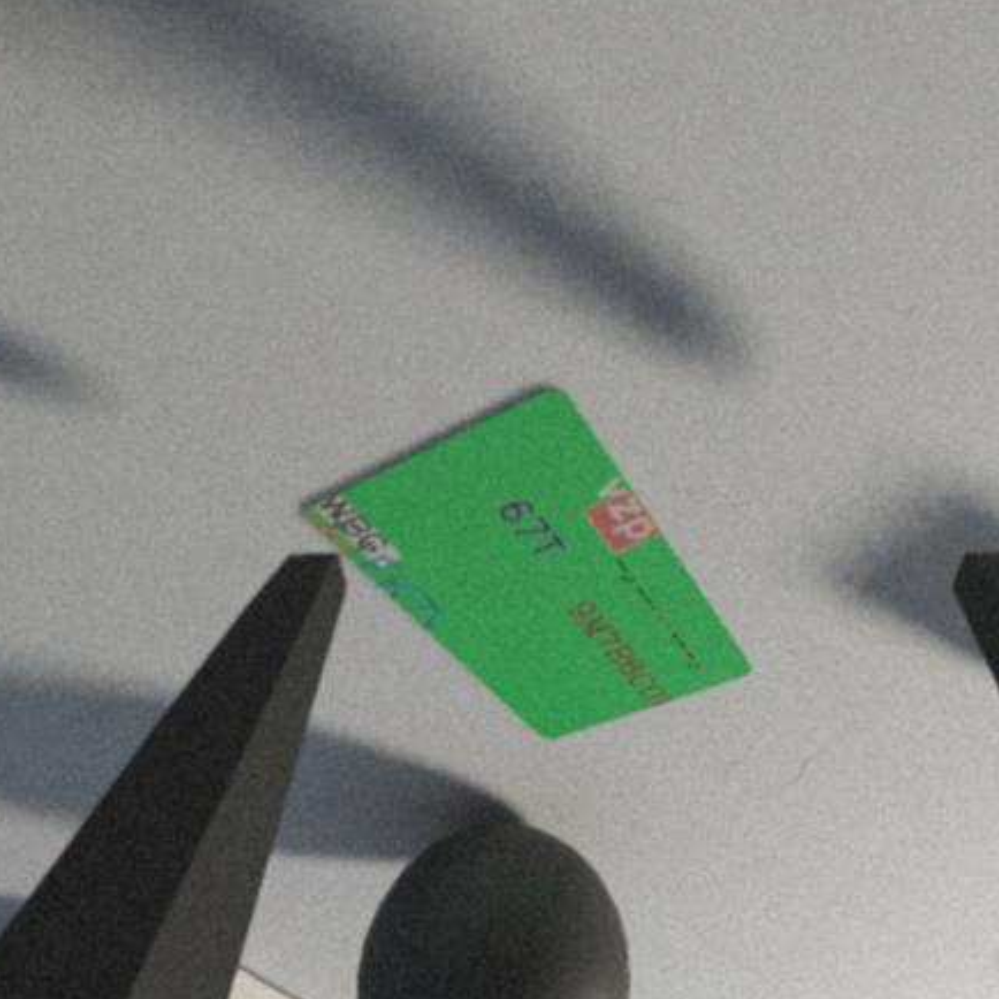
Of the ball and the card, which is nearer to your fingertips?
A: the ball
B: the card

B: the card

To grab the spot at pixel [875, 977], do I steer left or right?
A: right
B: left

A: right

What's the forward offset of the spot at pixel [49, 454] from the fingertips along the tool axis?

1.7 cm

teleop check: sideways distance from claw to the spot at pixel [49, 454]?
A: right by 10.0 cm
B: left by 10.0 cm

B: left by 10.0 cm

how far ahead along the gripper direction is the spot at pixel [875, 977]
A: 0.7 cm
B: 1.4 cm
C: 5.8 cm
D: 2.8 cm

D: 2.8 cm

